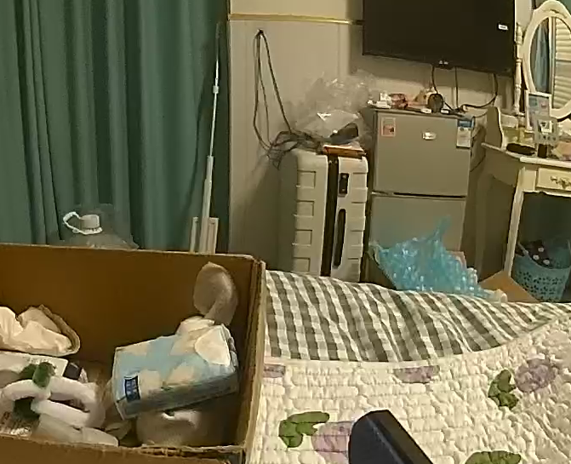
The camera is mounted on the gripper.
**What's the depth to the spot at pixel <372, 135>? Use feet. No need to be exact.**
Roughly 6 ft.

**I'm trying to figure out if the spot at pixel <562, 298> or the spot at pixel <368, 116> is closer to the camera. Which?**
The spot at pixel <368, 116>.

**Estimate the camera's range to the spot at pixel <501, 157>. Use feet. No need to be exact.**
Roughly 7 ft.

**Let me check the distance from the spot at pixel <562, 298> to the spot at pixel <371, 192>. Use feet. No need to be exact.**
Roughly 4 ft.

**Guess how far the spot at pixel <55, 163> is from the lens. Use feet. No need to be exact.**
Roughly 7 ft.

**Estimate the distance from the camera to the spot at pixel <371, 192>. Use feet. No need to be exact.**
Roughly 6 ft.

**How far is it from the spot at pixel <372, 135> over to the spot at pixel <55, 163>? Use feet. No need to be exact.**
Roughly 4 ft.

